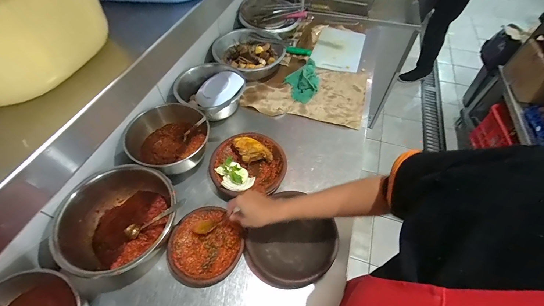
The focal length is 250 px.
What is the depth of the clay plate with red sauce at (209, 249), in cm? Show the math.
Opposite edges: (206, 206), (206, 287)
Real size ≈ 18.4 cm
Apparent size = 287 − 206 = 81 px
Depth = focal length × real size / apparent size = 250 × 18.4 / 81 = 56.8 cm
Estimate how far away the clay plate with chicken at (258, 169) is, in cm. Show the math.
Opposite edges: (208, 166), (287, 165)
Real size ≈ 21.6 cm
Apparent size = √((287 − 208)² + (166 − 165)²) = 79 px
Depth = focal length × real size / apparent size = 250 × 21.6 / 79 = 68.4 cm
